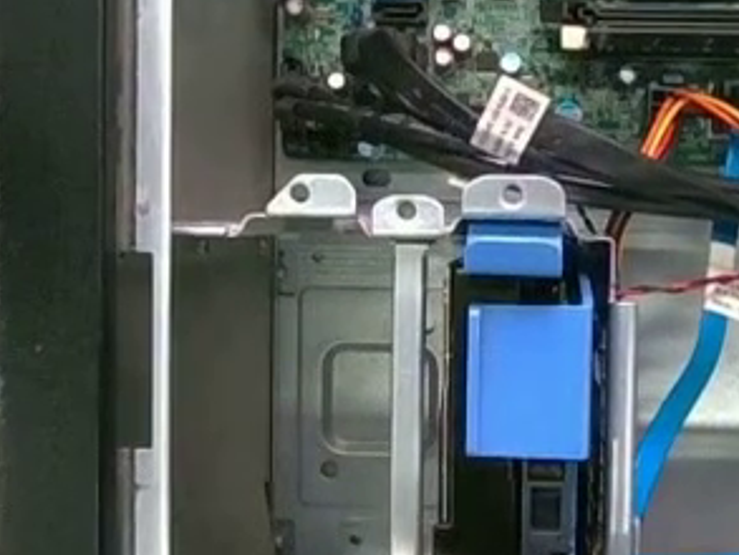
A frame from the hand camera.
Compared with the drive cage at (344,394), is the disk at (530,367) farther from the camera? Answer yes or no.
No.
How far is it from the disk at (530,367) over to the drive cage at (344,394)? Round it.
I get 17cm.
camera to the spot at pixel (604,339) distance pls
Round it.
18cm or so.
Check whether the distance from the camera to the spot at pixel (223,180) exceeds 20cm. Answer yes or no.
Yes.
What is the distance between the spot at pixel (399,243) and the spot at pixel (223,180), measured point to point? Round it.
I get 9cm.
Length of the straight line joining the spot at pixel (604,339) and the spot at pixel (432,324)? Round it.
Around 3cm.
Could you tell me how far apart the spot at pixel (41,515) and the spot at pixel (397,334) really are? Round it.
Best guess: 6cm.
